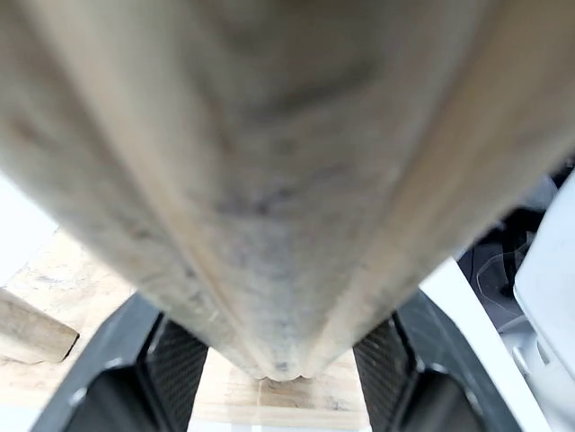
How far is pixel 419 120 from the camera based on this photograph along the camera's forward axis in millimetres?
30

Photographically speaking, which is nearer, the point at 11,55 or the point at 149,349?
the point at 11,55

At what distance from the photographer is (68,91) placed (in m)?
0.028

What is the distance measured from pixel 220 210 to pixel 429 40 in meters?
0.029

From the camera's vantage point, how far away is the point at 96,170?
33mm

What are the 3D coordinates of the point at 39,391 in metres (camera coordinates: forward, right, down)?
(0.139, -0.129, 0.083)

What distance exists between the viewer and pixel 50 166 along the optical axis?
33 millimetres

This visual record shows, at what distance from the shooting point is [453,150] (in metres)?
0.032

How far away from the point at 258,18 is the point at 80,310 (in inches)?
7.90

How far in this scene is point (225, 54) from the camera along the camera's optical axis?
0.026m

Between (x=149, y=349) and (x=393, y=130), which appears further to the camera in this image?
(x=149, y=349)

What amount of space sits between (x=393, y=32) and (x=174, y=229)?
0.035m

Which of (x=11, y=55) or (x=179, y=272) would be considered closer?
(x=11, y=55)

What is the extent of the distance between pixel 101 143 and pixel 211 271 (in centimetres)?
2.5

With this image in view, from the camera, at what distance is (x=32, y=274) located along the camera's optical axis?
188 mm

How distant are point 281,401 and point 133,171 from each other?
13.5 centimetres

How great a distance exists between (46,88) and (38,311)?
0.542ft

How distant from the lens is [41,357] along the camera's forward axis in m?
0.142

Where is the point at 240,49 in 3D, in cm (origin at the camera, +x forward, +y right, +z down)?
(2.6, -0.4, -1.7)

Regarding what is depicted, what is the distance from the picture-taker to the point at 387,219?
3.9 centimetres

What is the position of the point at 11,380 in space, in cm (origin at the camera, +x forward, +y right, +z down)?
(14.1, -14.8, 8.0)
